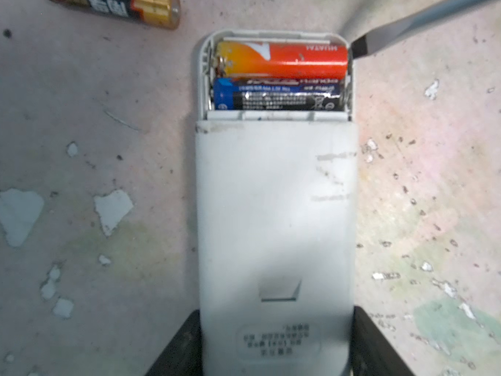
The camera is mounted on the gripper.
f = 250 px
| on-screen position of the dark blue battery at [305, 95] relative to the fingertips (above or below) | above |
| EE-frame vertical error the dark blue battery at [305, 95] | up: 3 in |
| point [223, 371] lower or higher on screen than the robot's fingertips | lower |
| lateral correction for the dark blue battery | right |
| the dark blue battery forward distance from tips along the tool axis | 1 in |
